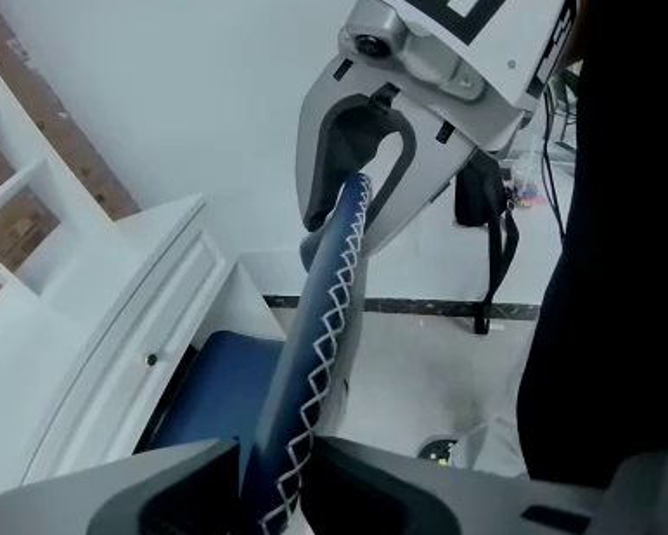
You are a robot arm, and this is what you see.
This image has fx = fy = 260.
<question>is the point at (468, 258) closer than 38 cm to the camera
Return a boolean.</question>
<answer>false</answer>
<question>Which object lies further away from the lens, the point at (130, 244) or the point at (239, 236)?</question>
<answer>the point at (239, 236)</answer>
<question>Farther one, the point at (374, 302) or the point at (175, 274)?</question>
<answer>the point at (374, 302)</answer>
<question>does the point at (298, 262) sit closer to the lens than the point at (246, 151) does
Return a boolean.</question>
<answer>false</answer>
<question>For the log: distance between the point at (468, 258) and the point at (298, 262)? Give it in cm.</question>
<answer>58.6 cm</answer>
